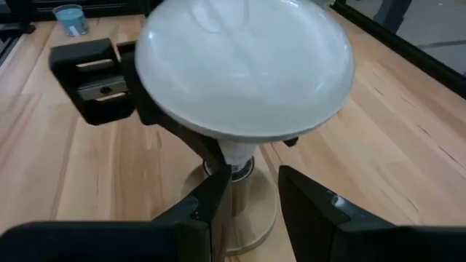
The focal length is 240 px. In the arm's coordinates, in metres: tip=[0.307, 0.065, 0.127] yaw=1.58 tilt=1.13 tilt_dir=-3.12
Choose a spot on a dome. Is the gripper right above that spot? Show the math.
Dome: pixel (245, 61)
Where the gripper would land: below the image
Error right in the image ~ -0.006 m
Error up in the image ~ 0.020 m
Image right, in the arm's axes = (cos(yaw), sin(yaw)) = (cos(1.58), sin(1.58)) = (-0.009, 1.000)
Image up, in the arm's axes = (-sin(yaw), cos(yaw)) = (-1.000, -0.009)
Move = error right * image right + error up * image up = -0.006 * (-0.009, 1.000) + 0.020 * (-1.000, -0.009) = (-0.020, -0.006) m
New position = tip + move = (0.307, 0.065) + (-0.020, -0.006) = (0.287, 0.059) m
Length of the move = sqrt((-0.020)**2 + (-0.006)**2) = 0.021 m
Lined up (within 0.02 m)? 0.021 >= 0.02, so no
